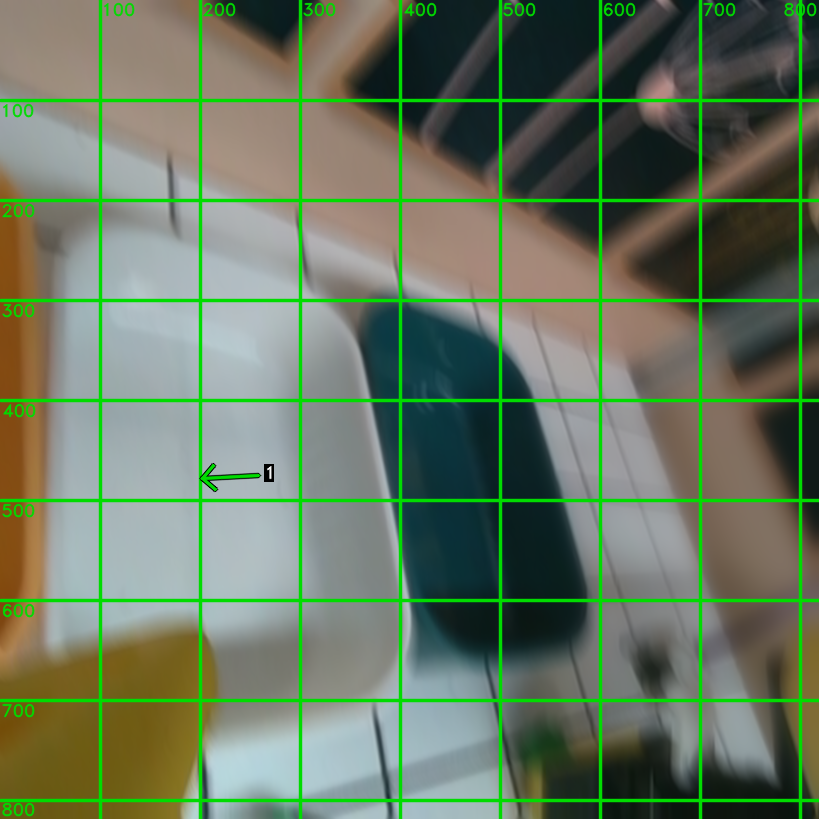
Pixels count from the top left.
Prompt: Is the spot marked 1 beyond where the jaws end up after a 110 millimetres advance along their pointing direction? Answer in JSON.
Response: {"answer": true}

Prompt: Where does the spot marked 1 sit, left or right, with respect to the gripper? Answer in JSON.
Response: {"answer": "left"}

